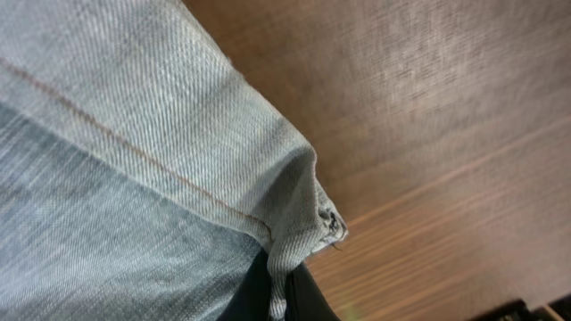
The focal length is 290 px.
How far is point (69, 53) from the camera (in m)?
0.061
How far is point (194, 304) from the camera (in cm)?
11.7
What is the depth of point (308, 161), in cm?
8.9
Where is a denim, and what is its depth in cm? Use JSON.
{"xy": [121, 80], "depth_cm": 6.6}
